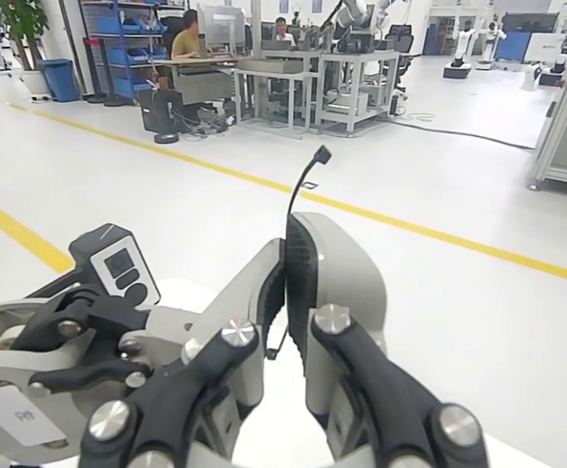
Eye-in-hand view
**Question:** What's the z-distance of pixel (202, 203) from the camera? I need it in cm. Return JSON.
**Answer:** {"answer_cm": 243.4}

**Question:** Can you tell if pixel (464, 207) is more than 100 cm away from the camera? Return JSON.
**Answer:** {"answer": true}

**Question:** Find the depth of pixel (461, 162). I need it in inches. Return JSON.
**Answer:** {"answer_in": 126.4}

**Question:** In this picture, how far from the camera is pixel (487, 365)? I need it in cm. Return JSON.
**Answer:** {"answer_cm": 129.2}

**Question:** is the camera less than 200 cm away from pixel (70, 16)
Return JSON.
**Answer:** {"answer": false}

